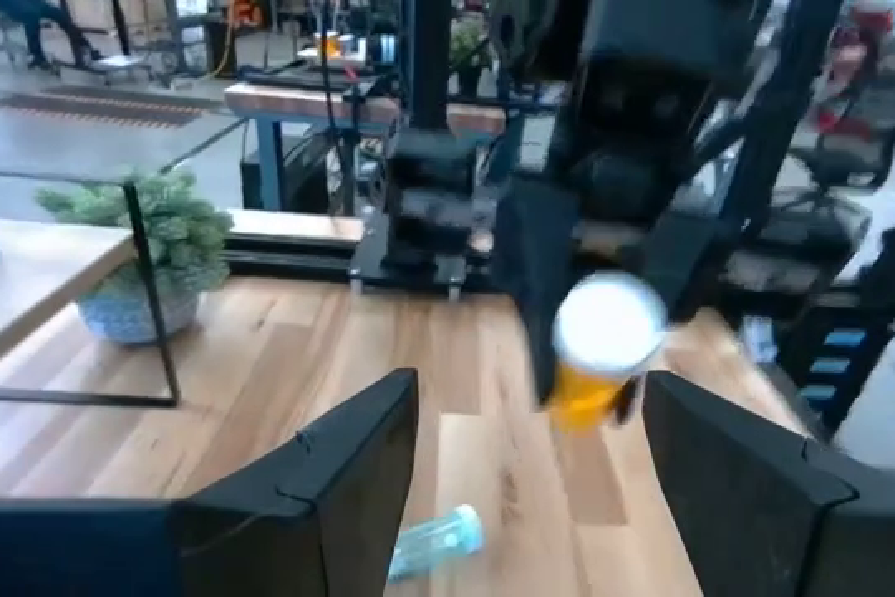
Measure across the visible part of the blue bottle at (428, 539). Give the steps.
Physical span ≈ 2.4 cm
Edges: (422, 524), (439, 562)
Span in pixels = √((439 − 422)² + (562 − 524)²) = 42 px
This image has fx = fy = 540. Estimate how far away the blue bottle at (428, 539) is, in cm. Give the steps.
Distance from the camera = focal length × physical span / span in pixels = 540 × 2.4 / 42 = 30.9 cm
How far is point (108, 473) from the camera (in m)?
0.355
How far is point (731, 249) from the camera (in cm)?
20.8
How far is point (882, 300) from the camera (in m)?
0.647
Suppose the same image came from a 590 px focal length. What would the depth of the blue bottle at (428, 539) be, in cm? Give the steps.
Distance from the camera = focal length × physical span / span in pixels = 590 × 2.4 / 42 = 33.7 cm
